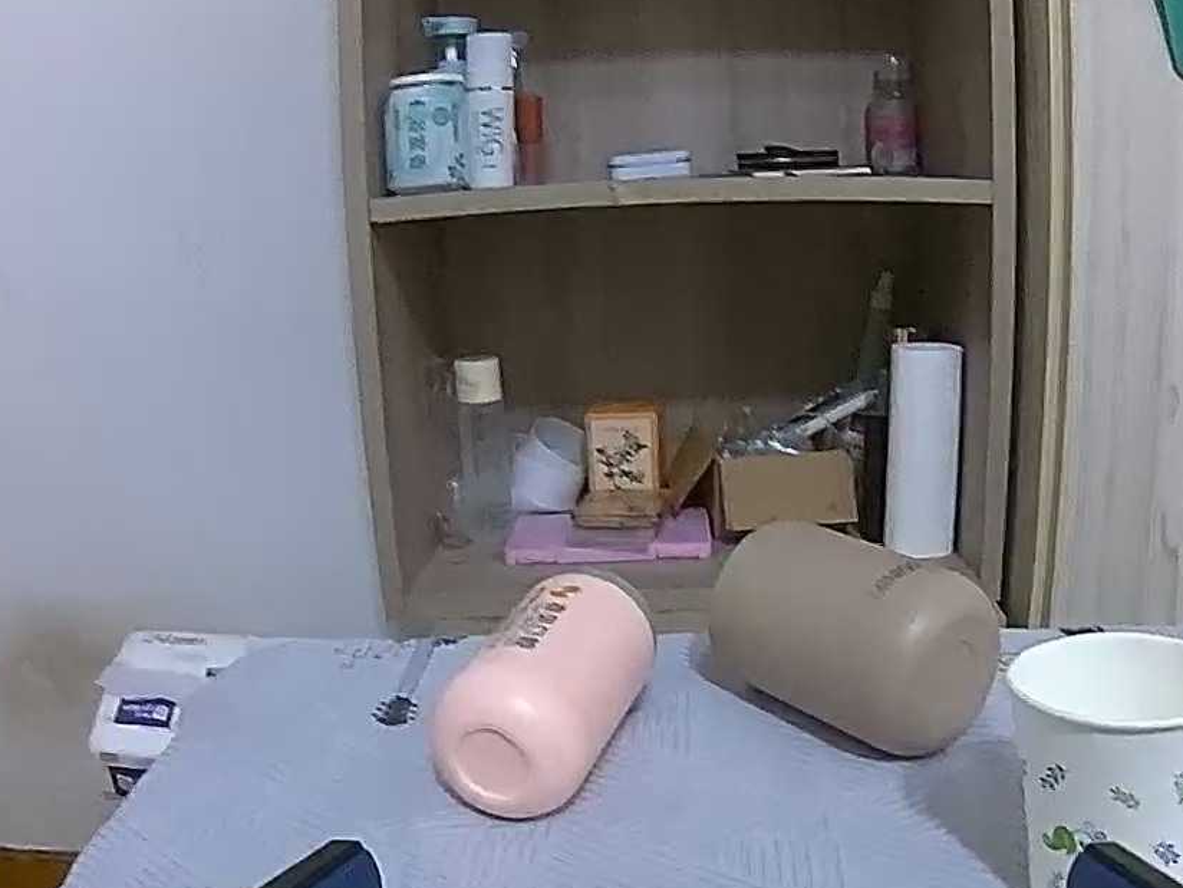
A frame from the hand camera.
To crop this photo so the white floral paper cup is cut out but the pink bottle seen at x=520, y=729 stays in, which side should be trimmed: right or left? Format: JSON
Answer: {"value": "right"}
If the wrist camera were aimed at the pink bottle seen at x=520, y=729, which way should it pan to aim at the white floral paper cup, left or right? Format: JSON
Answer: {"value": "right"}
